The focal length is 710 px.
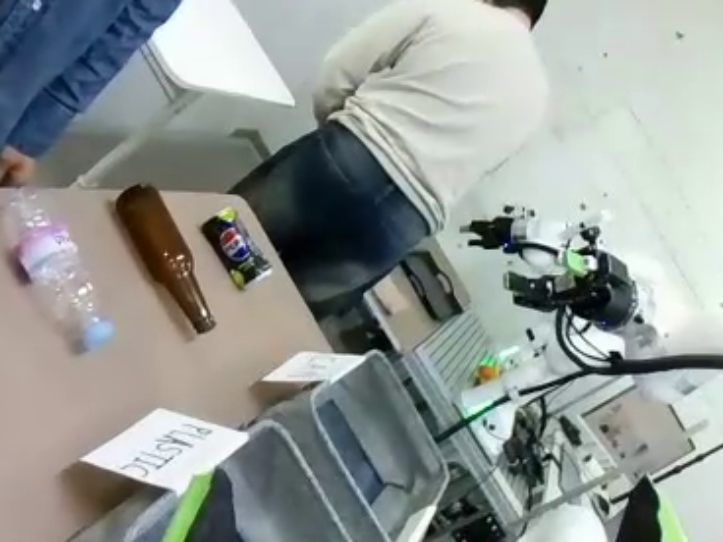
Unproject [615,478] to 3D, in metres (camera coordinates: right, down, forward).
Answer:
(1.049, 0.844, 2.721)

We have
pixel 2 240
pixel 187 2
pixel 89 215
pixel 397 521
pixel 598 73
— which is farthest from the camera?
pixel 598 73

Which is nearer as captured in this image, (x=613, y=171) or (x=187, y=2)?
(x=187, y=2)

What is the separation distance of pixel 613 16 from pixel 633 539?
3.564 m

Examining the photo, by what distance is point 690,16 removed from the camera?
121.36 inches

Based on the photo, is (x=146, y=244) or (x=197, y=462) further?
(x=146, y=244)

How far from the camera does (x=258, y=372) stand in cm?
92.0

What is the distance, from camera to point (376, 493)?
983 millimetres

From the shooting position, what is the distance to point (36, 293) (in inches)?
25.42

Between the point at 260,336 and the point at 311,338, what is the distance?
0.145 metres

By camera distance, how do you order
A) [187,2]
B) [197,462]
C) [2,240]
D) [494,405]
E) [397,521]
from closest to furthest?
[197,462], [2,240], [397,521], [187,2], [494,405]

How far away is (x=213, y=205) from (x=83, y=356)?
0.459 m

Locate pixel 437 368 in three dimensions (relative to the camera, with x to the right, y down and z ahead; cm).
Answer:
(22.8, 29.3, 213.1)

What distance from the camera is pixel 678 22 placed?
10.195 ft

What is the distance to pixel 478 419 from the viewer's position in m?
2.023

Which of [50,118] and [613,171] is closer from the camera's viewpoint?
[50,118]

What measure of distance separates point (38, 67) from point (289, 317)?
560 millimetres

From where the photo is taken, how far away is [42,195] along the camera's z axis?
72.7cm

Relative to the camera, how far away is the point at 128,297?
2.523 feet

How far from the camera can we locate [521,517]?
6.647ft

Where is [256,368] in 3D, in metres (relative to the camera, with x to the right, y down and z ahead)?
(-0.138, 0.126, 0.918)

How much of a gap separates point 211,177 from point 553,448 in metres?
1.876

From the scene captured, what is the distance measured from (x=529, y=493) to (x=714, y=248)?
1.798 metres
